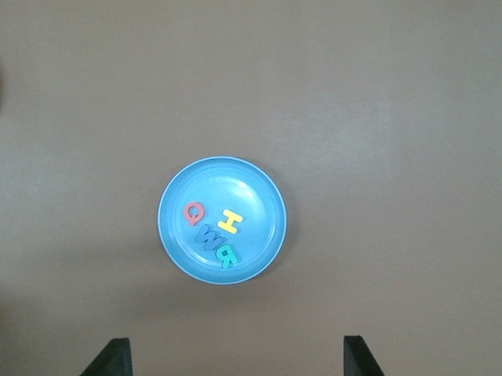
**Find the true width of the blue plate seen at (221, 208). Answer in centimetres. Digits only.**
19.8

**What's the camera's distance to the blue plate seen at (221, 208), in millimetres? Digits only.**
572

